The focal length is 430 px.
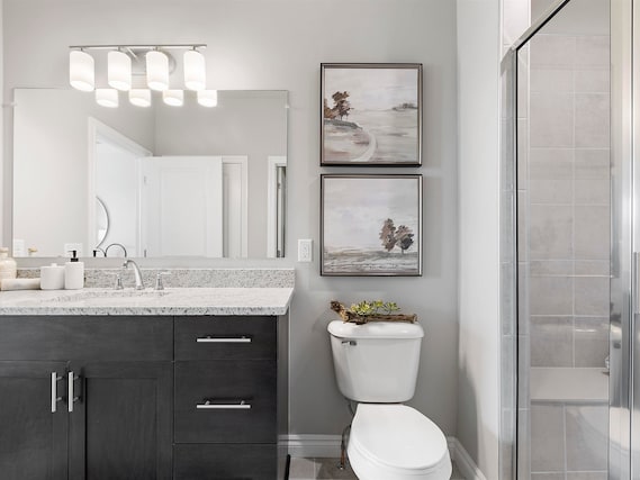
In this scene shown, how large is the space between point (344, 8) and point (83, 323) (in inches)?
74.1

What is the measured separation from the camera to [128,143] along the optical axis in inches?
84.7

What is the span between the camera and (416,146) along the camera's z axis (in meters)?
2.14

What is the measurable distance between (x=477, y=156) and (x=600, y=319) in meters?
0.95

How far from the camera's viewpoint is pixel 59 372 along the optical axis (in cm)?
152

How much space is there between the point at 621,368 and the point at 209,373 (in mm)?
1239

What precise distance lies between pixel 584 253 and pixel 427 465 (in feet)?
2.60

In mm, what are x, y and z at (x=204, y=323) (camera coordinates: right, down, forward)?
(-415, 298, 1533)

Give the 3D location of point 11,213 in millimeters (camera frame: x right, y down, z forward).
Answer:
(-1564, -137, 2163)

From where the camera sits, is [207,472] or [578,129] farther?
[207,472]

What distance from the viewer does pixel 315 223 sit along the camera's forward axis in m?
2.19

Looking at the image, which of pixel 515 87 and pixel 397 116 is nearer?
pixel 515 87

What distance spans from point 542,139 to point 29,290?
7.58 ft

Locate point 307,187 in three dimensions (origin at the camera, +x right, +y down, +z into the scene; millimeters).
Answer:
(-64, -269, 2185)

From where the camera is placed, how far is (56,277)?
2075 mm

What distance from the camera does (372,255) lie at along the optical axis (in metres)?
2.15

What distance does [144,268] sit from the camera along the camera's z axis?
7.10 ft

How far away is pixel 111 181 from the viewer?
7.03ft

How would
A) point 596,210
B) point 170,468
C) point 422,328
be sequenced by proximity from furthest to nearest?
point 422,328, point 170,468, point 596,210

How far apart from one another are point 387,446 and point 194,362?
2.38ft

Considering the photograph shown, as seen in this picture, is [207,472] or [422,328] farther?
[422,328]

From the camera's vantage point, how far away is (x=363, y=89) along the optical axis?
7.05 feet

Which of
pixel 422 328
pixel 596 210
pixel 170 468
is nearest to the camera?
pixel 596 210
